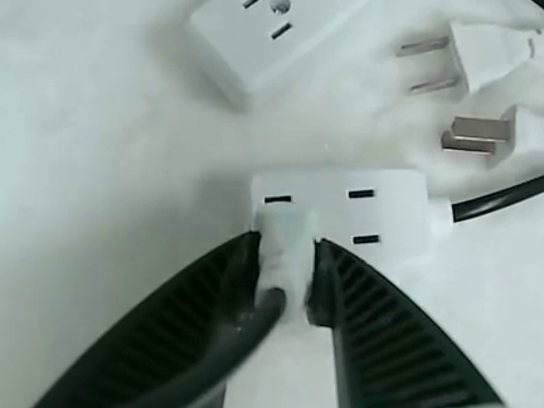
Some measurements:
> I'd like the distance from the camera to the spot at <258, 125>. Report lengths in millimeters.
176 millimetres
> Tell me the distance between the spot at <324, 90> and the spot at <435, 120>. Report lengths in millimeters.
36 millimetres
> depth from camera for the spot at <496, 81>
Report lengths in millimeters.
178 millimetres
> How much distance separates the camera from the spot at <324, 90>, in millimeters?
178 millimetres
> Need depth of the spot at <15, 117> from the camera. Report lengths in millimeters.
175 millimetres
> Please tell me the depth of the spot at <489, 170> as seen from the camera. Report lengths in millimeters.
173 millimetres
